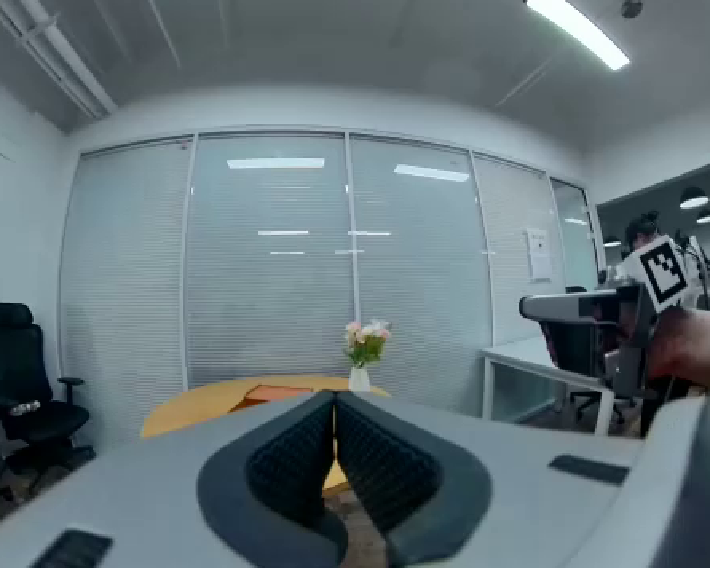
real distance the spot at column 166, row 378 to the spot at column 174, row 278 = 0.64 meters
depth to the spot at column 355, row 171 = 1.56 meters
the spot at column 297, row 359 camera range = 1.40 meters
camera-to-spot at column 166, row 378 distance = 1.18 meters
the spot at column 216, row 251 observed depth = 1.32 meters
